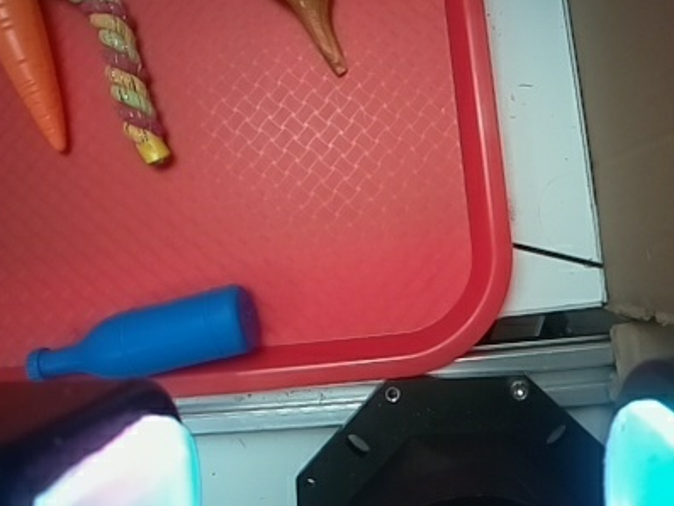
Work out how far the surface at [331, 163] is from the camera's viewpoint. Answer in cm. The range from the camera to the surface at [331, 163] is 28.8 cm.
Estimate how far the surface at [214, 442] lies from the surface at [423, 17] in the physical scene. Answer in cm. The segment joining the surface at [423, 17] and the surface at [214, 442] has a length of 24.5 cm.
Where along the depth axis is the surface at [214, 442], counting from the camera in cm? From where the picture was taken, the surface at [214, 442] is about 29.5 cm away.
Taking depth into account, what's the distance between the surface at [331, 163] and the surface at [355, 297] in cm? Measured point to point, the surface at [331, 163] and the surface at [355, 297] are 7.0 cm apart.
